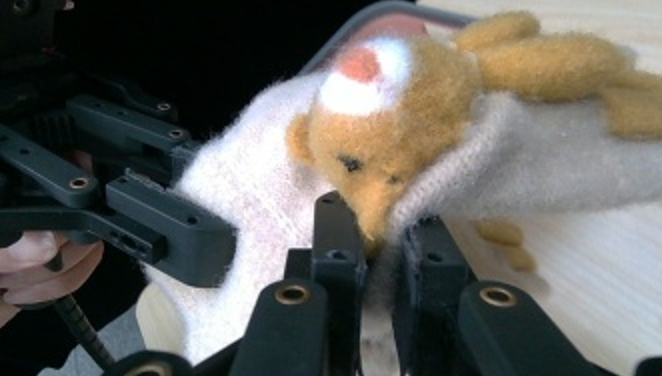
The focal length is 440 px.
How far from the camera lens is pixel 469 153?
9.1 centimetres

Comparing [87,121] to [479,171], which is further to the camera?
[87,121]

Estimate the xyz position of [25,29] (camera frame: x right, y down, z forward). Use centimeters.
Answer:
(-11.6, -6.0, 16.2)

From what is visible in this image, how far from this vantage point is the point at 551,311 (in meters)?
0.267

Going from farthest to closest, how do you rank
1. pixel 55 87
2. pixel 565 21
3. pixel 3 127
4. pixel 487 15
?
pixel 487 15
pixel 565 21
pixel 55 87
pixel 3 127

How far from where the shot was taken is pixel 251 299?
0.132 m

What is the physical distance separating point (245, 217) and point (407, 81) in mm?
61

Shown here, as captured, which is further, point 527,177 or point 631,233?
point 631,233

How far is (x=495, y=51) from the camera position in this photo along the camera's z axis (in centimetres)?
9.6

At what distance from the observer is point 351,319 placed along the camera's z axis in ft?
0.250

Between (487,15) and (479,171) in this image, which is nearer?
(479,171)

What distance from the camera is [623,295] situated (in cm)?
25.2

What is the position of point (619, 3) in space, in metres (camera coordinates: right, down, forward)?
(0.237, -0.153, 0.360)

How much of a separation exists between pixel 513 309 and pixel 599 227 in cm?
25.7

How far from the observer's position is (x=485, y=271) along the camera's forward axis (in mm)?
299

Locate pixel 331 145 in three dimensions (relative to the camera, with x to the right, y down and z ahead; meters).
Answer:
(0.000, -0.009, 0.093)

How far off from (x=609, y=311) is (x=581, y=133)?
202mm

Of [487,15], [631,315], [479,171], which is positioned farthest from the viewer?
[487,15]

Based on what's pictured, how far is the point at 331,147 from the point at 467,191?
31 millimetres

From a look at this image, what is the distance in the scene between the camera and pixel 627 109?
4.09 inches

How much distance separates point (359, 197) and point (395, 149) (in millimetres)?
13

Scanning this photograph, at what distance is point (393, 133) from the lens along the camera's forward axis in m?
0.088

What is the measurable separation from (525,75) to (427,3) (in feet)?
1.471
